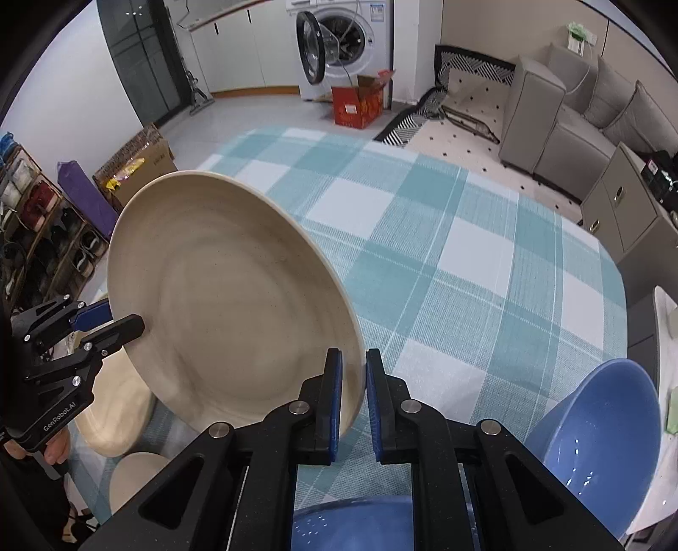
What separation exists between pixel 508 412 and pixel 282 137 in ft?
1.55

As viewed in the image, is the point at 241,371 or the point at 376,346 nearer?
the point at 241,371

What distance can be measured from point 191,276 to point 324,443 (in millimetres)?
127

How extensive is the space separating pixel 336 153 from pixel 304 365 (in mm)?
302

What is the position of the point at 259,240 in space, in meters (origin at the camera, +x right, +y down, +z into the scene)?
(-0.045, -0.026, 0.120)

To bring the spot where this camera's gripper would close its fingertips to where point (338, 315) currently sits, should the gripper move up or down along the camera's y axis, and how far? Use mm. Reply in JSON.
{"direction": "up", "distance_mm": 26}

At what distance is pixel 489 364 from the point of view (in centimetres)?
19.4

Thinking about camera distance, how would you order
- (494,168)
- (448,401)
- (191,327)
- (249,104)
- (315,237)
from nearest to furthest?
(191,327), (448,401), (315,237), (494,168), (249,104)

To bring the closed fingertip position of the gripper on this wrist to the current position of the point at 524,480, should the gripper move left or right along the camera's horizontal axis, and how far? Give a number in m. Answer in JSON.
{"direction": "right", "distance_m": 0.046}

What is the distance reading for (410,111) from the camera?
1.17 meters

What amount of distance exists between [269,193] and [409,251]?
0.19 meters

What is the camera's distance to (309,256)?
108 millimetres

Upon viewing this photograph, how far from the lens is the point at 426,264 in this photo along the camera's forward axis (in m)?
0.24

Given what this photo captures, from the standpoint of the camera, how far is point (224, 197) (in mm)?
109

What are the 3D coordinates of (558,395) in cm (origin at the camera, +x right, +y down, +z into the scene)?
(19.5, 9.7, 17.2)

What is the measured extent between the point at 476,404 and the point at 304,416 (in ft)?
0.54

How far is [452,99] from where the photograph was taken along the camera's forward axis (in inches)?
52.36

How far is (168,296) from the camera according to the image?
14.6cm

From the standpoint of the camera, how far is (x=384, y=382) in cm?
9.5

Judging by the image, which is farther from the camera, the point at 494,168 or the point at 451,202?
the point at 494,168

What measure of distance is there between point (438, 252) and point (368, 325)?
0.10m

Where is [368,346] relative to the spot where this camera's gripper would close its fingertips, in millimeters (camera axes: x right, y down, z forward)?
(12, 7, 79)

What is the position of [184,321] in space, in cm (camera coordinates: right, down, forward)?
(-11.5, 2.0, 15.1)

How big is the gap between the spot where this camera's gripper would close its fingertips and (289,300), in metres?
0.05

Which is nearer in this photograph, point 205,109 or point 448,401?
point 448,401

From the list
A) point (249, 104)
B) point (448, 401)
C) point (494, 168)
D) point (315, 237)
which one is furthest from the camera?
point (249, 104)

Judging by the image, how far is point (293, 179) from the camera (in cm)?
30.8
